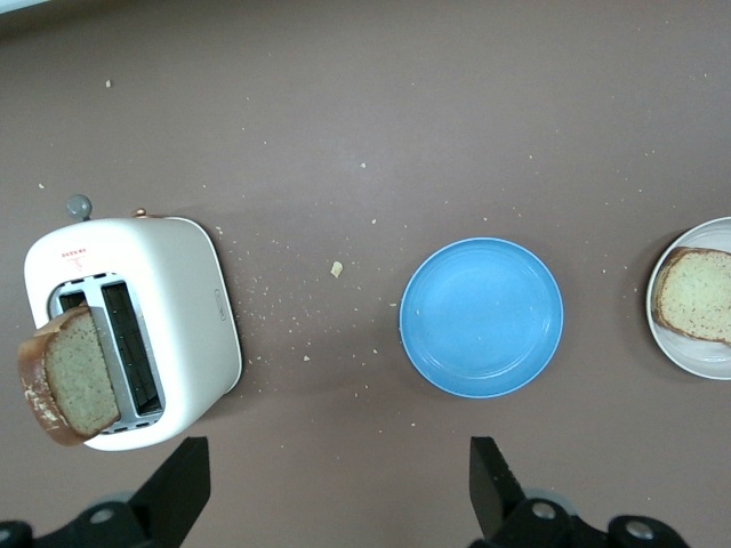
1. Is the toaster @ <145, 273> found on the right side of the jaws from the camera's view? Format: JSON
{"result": false}
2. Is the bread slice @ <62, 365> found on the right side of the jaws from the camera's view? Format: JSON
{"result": false}
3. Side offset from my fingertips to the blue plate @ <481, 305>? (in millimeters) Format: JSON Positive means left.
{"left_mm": -149}
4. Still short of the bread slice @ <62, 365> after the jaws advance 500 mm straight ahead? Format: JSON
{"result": false}
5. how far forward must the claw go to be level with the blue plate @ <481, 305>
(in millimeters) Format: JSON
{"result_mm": 389}
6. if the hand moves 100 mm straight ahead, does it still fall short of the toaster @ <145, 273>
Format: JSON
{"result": true}
